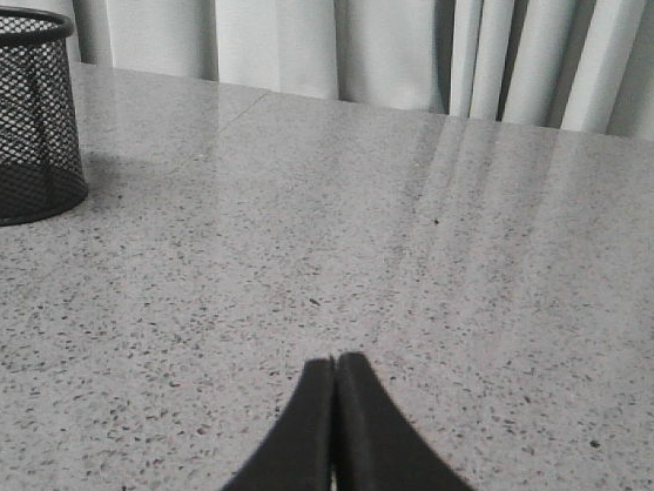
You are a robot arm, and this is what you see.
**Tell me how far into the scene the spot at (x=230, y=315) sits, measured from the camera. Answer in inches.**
10.0 inches

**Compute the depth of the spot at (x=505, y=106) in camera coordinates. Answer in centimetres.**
60.7 centimetres

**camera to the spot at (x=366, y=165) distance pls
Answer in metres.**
0.433 metres

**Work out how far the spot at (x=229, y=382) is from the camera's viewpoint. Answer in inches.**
8.6 inches

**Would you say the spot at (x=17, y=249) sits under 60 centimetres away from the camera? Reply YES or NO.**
YES

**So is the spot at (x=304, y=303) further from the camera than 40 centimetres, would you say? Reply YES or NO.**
NO

